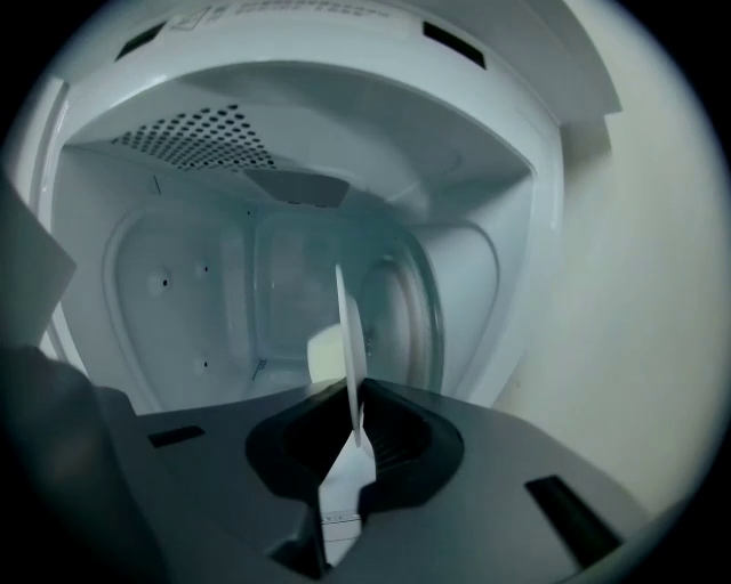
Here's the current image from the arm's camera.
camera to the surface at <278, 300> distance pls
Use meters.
Around 0.235 meters.
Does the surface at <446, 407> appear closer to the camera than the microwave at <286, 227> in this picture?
yes
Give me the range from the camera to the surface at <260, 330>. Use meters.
Estimated at 0.238 meters.
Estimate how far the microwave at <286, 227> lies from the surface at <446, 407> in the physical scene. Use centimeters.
Approximately 24.7 centimeters.
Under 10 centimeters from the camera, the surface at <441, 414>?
yes
